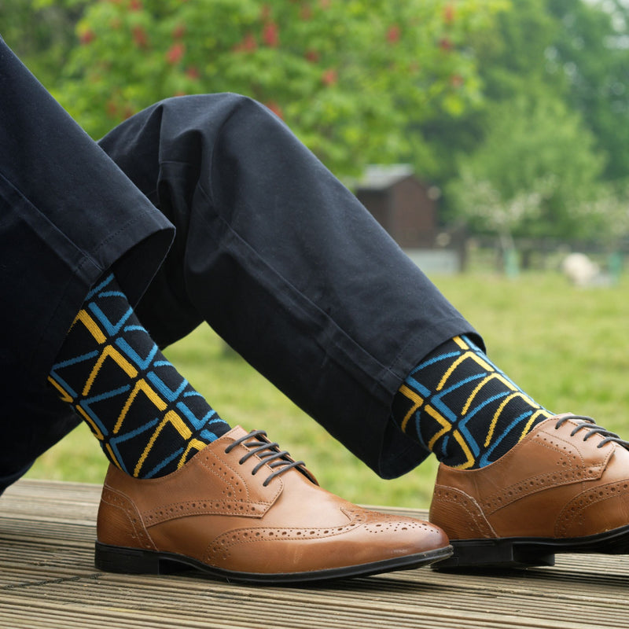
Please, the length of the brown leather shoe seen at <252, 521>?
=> 28.8 centimetres
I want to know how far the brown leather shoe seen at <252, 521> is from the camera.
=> 117.1 centimetres
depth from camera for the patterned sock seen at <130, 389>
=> 119.3 centimetres
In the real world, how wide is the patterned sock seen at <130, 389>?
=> 8.5 centimetres
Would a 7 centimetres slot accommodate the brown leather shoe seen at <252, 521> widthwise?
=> no
